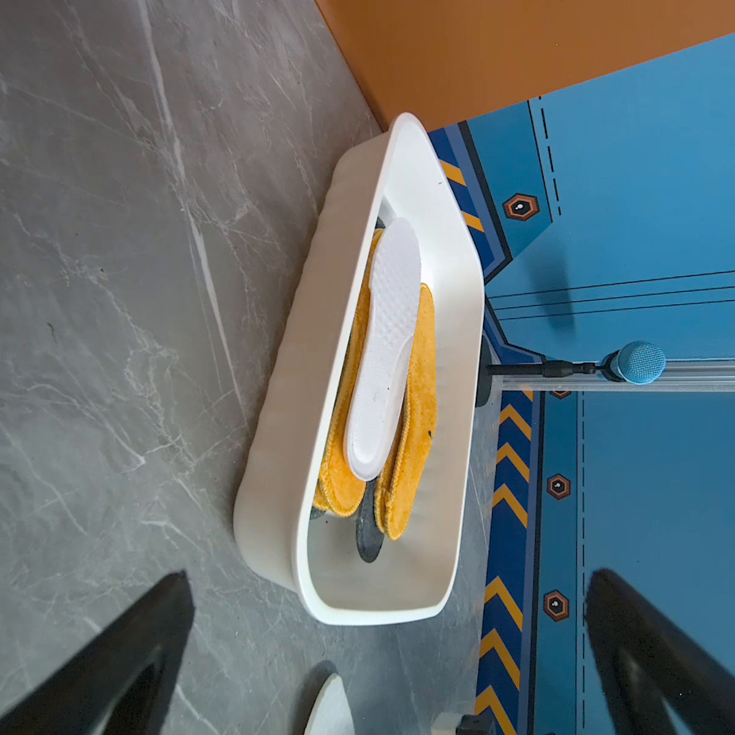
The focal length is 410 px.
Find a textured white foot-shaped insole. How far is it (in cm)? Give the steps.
Location: (395, 279)
Opposite edges: (364, 480), (405, 220)
Apparent size = √((405 - 364)² + (480 - 220)²) = 263 px
Physical size ≈ 21.9 cm
Depth = focal length × physical size / apparent size = 410 × 21.9 / 263 = 34.1 cm
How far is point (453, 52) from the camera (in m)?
0.380
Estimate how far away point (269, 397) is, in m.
0.269
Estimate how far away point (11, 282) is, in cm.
16.5
